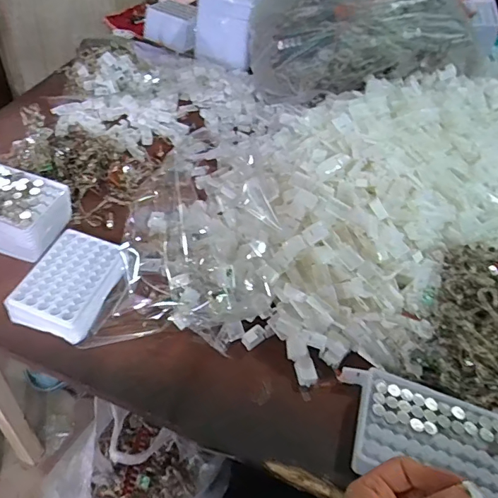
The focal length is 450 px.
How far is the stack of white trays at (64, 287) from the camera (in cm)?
54.3
